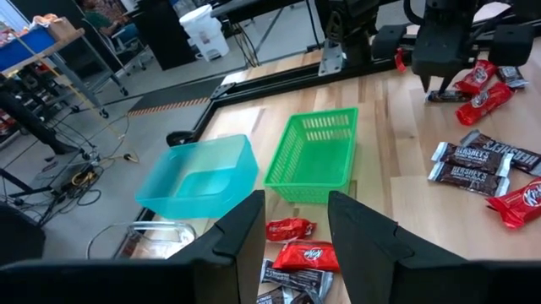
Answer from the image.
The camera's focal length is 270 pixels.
Prompt: Tell me how far into the scene the green basket at <314, 156> sits, measured from the camera.
Response: 448 millimetres

Prompt: Can you tell how far pixel <181, 73> is from the camera?
Response: 3965 millimetres

Prompt: the camera and pixel <45, 209> less than 4200 millimetres apart? Return a boolean.
Response: True

Prompt: From where this photo was taken, how far away is the teal bin at <204, 172>?
Response: 534 millimetres

Prompt: I need to know which of pixel <160, 134> and pixel <218, 260> is farther from the camera.
Response: Pixel <160, 134>

Prompt: How far is it from the teal bin at <204, 172> over to the green basket at <314, 156>?
Response: 222 millimetres

Prompt: is pixel <407, 70> nearer to camera compared to pixel <98, 166>
Return a boolean.
Response: True

Prompt: How far do you reckon pixel <98, 166> is from pixel <181, 73>?
Response: 1814 millimetres

